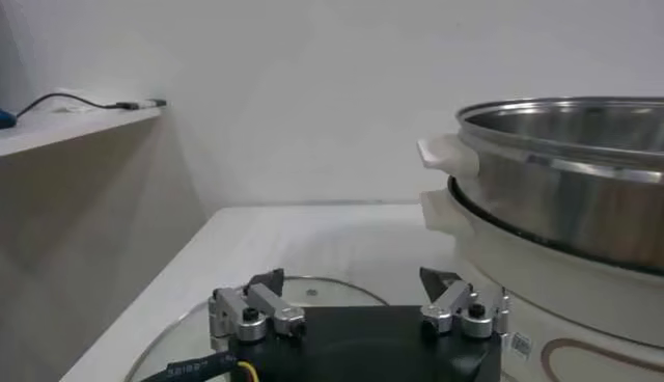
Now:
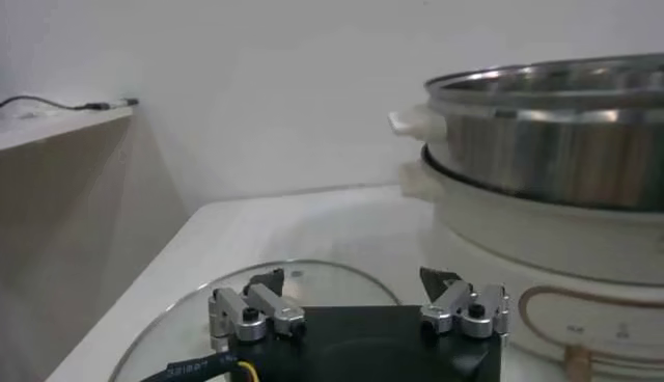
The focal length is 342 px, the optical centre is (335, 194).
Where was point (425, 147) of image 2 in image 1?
[453, 179]
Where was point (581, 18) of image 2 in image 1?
[620, 48]
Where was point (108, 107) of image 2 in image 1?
[137, 107]
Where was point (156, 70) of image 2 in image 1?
[186, 73]
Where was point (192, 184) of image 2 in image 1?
[212, 187]
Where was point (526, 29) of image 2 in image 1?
[561, 57]
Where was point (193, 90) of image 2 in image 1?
[220, 96]
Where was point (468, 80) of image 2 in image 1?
[502, 109]
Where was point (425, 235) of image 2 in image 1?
[443, 261]
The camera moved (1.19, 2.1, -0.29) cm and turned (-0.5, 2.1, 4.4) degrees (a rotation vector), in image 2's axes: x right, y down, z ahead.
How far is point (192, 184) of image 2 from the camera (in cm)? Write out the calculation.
Same point in image 1: (212, 187)
Lens distortion: small
Without the rotation = (212, 187) rotated by (0.5, -2.1, -4.4) degrees = (197, 194)
Disparity in y = 194 - 184 = 10 px
Pixels from centre = 194 - 194 = 0 px
Depth = (focal length * move down - pixels from centre * move ahead) / disparity = (342 * 2.1 - 0 * (-0.29)) / 10 = (718.2 - 0) / 10 = 718.2 / 10 = 71.8 cm
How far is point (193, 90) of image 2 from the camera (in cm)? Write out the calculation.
Same point in image 1: (220, 96)
Lens distortion: small
Without the rotation = (220, 96) rotated by (0.5, -2.1, -4.4) degrees = (198, 101)
Disparity in y = 101 - 90 = 11 px
Pixels from centre = 101 - 194 = -93 px
Depth = (focal length * move down - pixels from centre * move ahead) / disparity = (342 * 2.1 - (-93) * (-0.29)) / 11 = (718.2 - 26.97) / 11 = 691.23 / 11 = 62.8 cm
